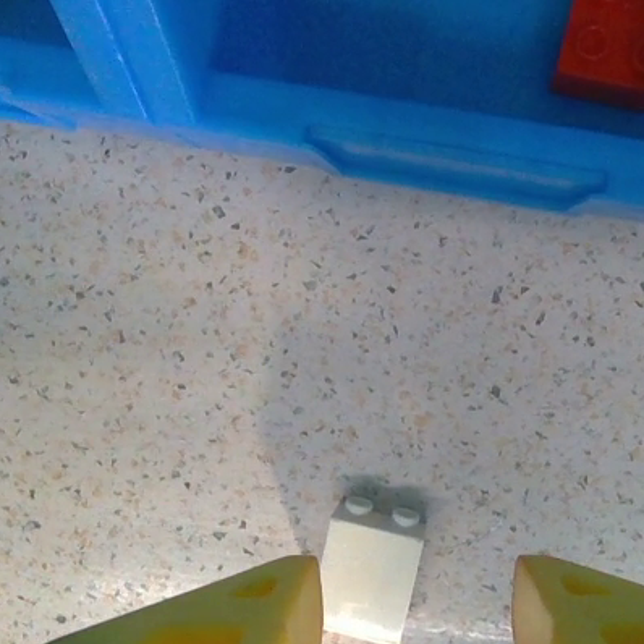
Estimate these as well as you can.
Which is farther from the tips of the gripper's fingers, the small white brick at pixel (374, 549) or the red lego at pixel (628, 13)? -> The red lego.
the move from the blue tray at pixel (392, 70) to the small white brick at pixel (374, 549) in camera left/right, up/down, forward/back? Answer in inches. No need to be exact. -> 0 inches left, 6 inches down and 0 inches forward.
